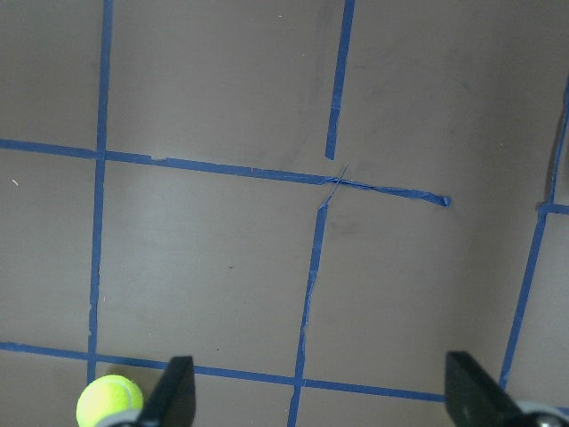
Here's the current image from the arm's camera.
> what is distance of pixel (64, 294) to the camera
It's about 0.468 meters away.
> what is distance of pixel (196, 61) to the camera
It's about 0.423 meters away.
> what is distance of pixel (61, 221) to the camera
It's about 0.454 meters away.
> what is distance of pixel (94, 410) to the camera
It's about 0.424 meters away.
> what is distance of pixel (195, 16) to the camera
It's about 0.416 meters away.
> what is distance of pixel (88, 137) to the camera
It's about 0.438 meters away.
